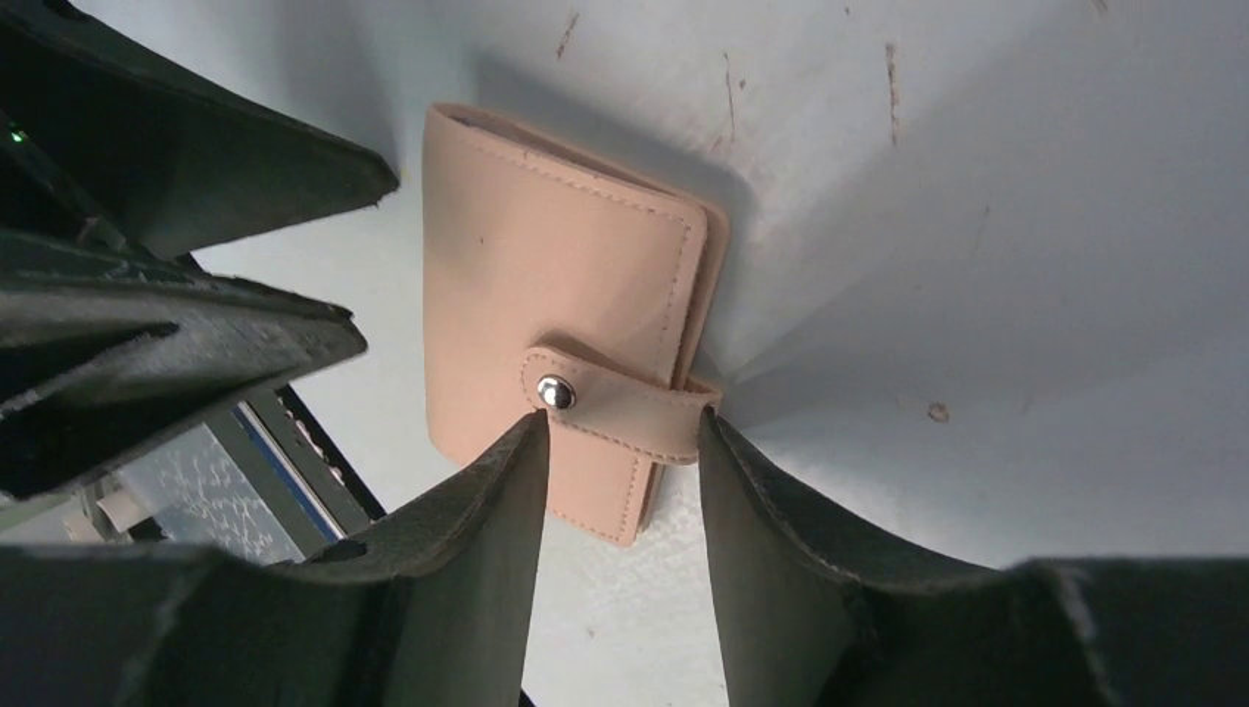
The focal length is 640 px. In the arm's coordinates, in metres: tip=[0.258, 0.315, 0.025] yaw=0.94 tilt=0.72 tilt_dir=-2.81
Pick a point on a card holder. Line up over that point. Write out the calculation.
Card holder: at (575, 251)
Going straight down, the gripper lands at: (623, 425)
Offset right in the picture: about -0.012 m
Offset up in the picture: about 0.041 m
Picture right, in the arm's axes = (cos(yaw), sin(yaw)) = (cos(0.94), sin(0.94)) = (0.590, 0.808)
Picture up, in the arm's axes = (-sin(yaw), cos(yaw)) = (-0.808, 0.590)
Move = offset right * picture right + offset up * picture up = -0.012 * (0.590, 0.808) + 0.041 * (-0.808, 0.590) = (-0.040, 0.014) m
New position = tip + move = (0.258, 0.315) + (-0.040, 0.014) = (0.218, 0.329) m
Distance to move = sqrt((-0.040)^2 + 0.014^2) = 0.042 m
Lined up to begin with (within 0.02 m)? 0.042 >= 0.02, so no
